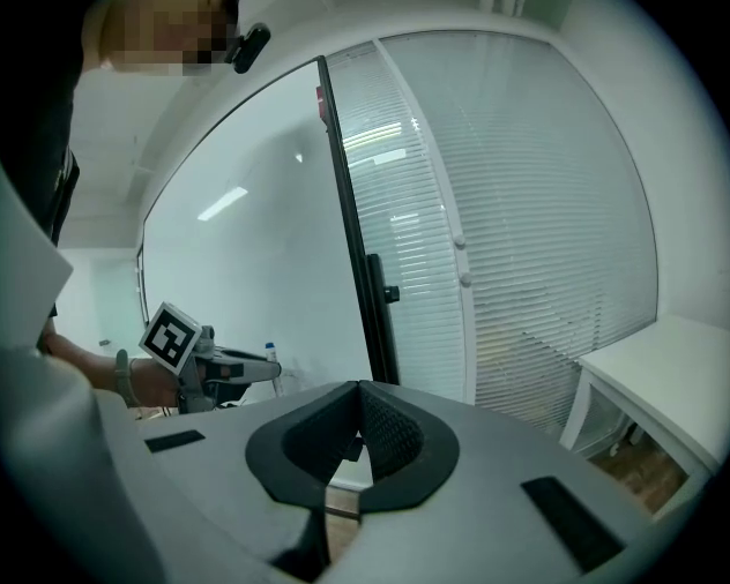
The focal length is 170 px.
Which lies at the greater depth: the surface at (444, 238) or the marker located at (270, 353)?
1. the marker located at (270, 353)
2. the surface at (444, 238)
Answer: 2. the surface at (444, 238)
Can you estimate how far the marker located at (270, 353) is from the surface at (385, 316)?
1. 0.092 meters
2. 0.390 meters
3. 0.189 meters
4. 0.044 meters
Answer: 3. 0.189 meters
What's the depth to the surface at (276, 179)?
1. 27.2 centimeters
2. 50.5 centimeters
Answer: 1. 27.2 centimeters
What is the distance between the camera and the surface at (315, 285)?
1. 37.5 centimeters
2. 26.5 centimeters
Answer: 2. 26.5 centimeters
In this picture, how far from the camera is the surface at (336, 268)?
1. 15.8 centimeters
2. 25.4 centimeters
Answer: 2. 25.4 centimeters
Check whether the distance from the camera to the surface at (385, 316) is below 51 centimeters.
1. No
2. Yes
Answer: 2. Yes
